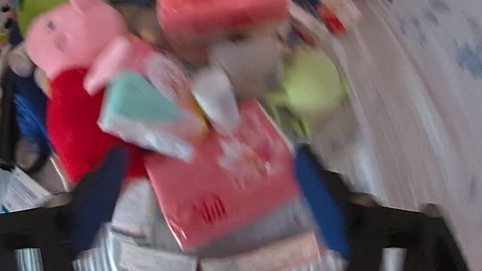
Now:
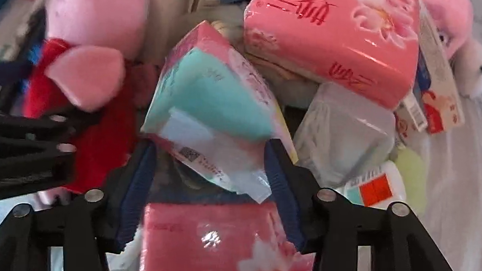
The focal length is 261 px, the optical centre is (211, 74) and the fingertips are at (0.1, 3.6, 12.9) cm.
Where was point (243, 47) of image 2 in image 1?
[165, 38]
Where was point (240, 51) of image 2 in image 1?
[161, 47]
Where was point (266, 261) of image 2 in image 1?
[235, 152]
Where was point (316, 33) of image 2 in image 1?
[208, 6]
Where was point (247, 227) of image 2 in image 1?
[211, 139]
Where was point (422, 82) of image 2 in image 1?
[312, 2]
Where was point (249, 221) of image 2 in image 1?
[211, 133]
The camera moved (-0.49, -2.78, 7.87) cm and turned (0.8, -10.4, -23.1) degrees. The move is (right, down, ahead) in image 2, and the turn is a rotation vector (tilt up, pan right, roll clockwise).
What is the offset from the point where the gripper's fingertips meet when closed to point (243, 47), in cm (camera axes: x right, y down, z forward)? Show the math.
In image 1: (165, 38)
Lens distortion: too large to triangulate
Depth by eye ~ 17.7 cm
Right of the camera = (x - centre x) * depth / focal length = (243 - 211) * 17.7 / 261 = 2.2 cm
Down from the camera = (y - centre y) * depth / focal length = (47 - 74) * 17.7 / 261 = -1.8 cm
From the fingertips = (right, down, depth) - fingertips = (2.2, -1.8, 17.7) - (0.1, 3.6, 12.9) = (2.1, -5.4, 4.8) cm
Between the fingers? no
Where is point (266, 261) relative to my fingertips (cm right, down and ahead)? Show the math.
In image 1: (235, 152)
Lens distortion: too large to triangulate
Depth by eye ~ 11.7 cm
Right of the camera ~ 3.1 cm
Down from the camera ~ 10.5 cm
From the fingertips = (right, down, depth) - fingertips = (3.1, 10.5, 11.7) - (0.1, 3.6, 12.9) = (3.0, 6.9, -1.2) cm
Between the fingers? no
